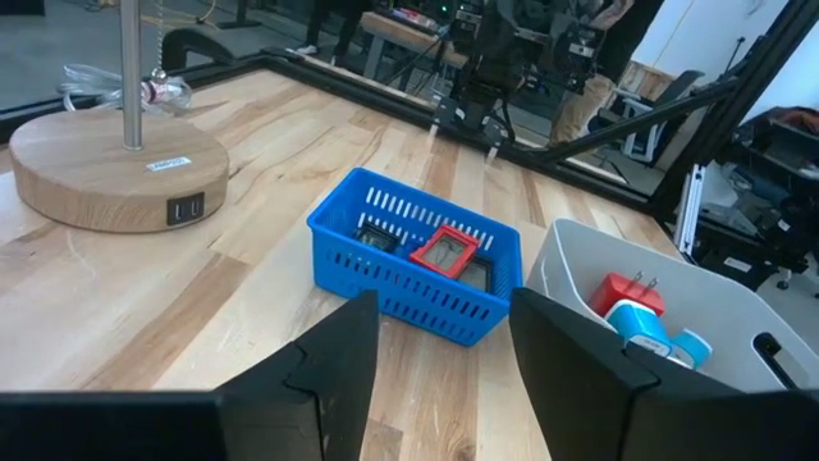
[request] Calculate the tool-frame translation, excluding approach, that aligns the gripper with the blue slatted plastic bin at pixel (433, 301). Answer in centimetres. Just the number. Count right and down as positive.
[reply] [0.3, 8.4]
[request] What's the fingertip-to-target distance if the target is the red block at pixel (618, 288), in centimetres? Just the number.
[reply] 27.7
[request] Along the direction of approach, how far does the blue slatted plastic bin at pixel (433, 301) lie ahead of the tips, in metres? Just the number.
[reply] 0.154
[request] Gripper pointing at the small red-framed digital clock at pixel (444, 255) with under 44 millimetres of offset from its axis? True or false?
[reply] false
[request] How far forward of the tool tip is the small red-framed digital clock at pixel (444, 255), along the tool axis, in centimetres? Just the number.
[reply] 19.6
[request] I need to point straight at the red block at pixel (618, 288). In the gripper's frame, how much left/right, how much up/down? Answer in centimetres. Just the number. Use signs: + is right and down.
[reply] [15.7, 10.0]
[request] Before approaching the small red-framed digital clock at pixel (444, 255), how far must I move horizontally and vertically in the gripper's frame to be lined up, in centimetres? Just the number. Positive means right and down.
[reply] [1.4, 6.8]
